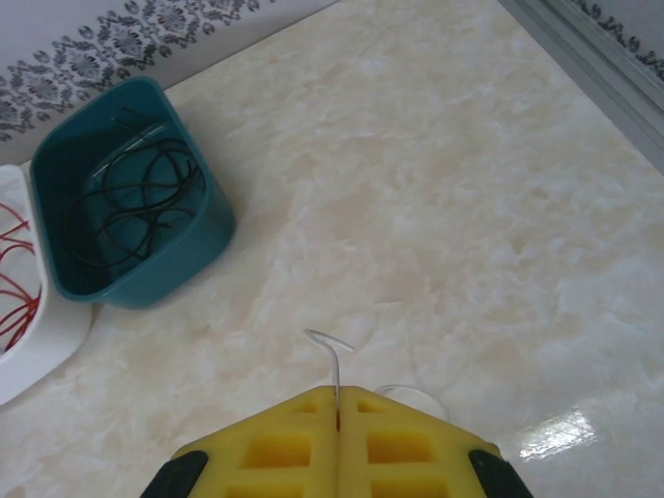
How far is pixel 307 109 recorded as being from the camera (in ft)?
1.421

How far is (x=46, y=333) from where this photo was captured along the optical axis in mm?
342

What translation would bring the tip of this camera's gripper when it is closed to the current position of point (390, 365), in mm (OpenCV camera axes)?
(42, 47, 205)

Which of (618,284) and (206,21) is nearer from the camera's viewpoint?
(618,284)

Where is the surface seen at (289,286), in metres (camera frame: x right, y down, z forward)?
(-0.036, 0.029, 0.351)

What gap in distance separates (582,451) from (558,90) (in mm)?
288

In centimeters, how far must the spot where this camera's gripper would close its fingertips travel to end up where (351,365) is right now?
22.0

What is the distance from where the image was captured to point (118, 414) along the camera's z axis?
1.140ft

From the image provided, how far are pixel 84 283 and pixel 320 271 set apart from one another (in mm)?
216

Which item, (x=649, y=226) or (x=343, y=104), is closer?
(x=649, y=226)

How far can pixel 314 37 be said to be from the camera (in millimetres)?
479

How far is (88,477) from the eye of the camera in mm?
331

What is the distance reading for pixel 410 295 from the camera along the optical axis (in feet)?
1.037

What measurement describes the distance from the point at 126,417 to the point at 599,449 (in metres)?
0.351

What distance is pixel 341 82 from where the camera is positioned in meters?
0.435

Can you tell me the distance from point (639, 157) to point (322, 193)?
255mm

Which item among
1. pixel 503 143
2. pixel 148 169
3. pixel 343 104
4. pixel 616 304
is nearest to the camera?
pixel 616 304

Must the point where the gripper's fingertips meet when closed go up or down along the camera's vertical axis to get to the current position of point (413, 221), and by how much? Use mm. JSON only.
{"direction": "up", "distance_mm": 62}

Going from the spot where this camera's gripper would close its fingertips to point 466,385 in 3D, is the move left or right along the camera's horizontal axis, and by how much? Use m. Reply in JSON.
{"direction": "right", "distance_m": 0.091}

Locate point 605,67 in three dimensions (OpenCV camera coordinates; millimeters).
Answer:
(257, -175, 380)

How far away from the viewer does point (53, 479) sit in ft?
1.116

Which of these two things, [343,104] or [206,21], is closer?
[343,104]

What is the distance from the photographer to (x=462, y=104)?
377 mm

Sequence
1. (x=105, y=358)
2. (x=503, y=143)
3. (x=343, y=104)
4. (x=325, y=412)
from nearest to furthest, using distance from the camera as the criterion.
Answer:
1. (x=325, y=412)
2. (x=503, y=143)
3. (x=105, y=358)
4. (x=343, y=104)

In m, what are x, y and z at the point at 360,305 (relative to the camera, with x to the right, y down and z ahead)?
(0.022, 0.041, 0.325)

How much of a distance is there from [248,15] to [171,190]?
0.762ft

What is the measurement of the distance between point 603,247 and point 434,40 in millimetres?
268
